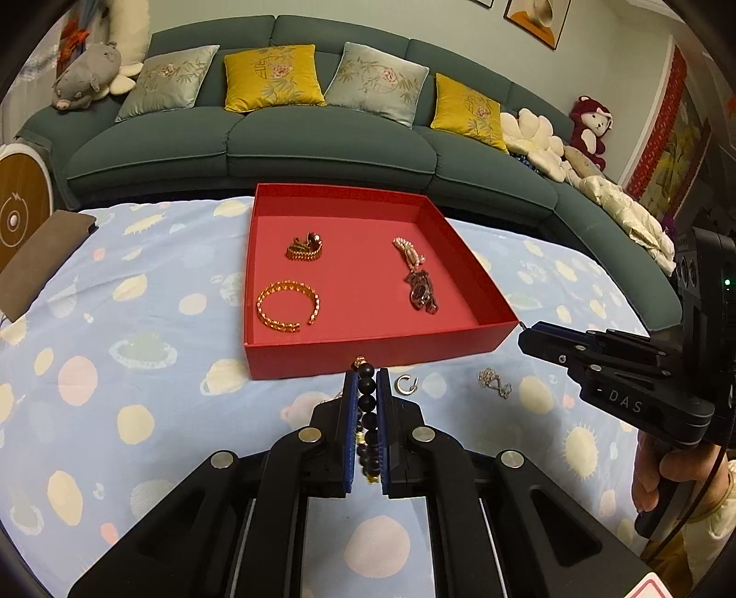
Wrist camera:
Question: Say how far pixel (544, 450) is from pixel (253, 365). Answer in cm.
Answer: roughly 26.9 centimeters

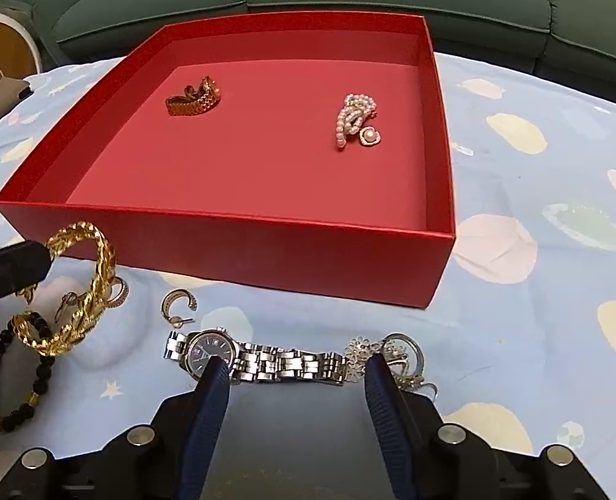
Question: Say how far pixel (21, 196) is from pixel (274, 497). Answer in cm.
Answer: roughly 22.0 centimeters

